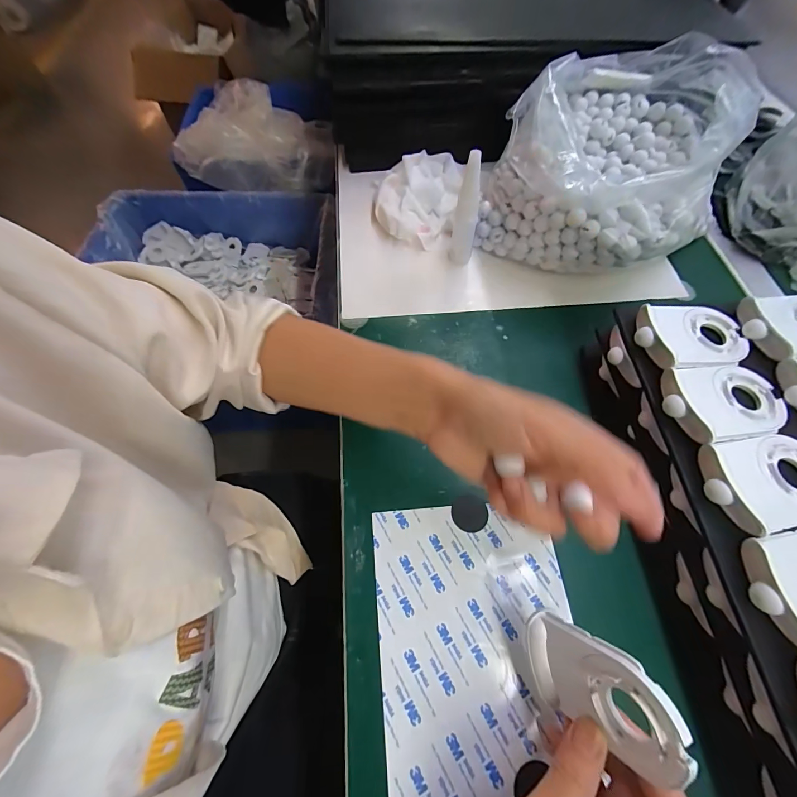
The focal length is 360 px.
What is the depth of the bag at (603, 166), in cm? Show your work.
Edges: (506, 115), (758, 115)
Real span: about 26.6 cm
Span in the image = 758 - 506 = 252 px
Depth = focal length * real span / span in the image = 360 * 26.6 / 252 = 38.0 cm
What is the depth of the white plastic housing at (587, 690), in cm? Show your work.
Edges: (526, 647), (693, 744)
Real span: about 10.1 cm
Span in the image = sqrt((693 - 526)^2 + (744 - 647)^2) = 193 px
Depth = focal length * real span / span in the image = 360 * 10.1 / 193 = 18.8 cm
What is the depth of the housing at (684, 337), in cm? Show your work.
Edges: (634, 338), (749, 343)
Real span: about 9.2 cm
Span in the image = sqrt((749 - 634)^2 + (343 - 338)^2) = 115 px
Depth = focal length * real span / span in the image = 360 * 9.2 / 115 = 28.8 cm
